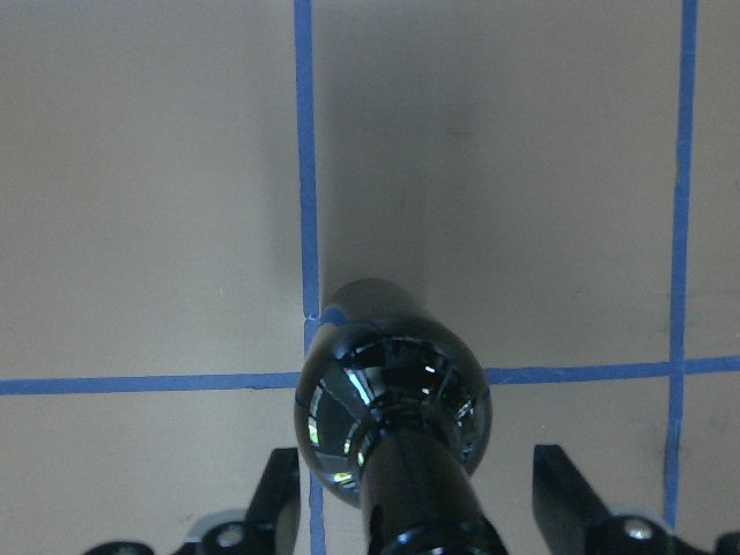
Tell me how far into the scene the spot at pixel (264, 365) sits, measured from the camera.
Around 343 mm.
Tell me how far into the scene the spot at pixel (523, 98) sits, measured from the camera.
Around 333 mm.
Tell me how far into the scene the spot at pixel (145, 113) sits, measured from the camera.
Around 321 mm.
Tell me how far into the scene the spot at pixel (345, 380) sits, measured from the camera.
Around 178 mm.
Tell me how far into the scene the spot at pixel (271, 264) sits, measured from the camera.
Around 336 mm.
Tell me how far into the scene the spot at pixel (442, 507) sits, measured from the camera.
Around 115 mm.
